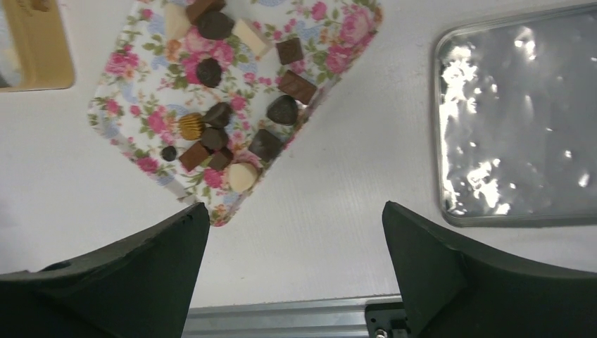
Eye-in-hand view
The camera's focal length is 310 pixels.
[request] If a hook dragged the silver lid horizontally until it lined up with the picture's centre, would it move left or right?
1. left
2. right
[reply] 1. left
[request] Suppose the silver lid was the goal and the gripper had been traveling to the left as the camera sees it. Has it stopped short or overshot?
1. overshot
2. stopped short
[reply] 1. overshot
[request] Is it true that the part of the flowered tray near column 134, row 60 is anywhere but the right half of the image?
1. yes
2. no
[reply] 1. yes
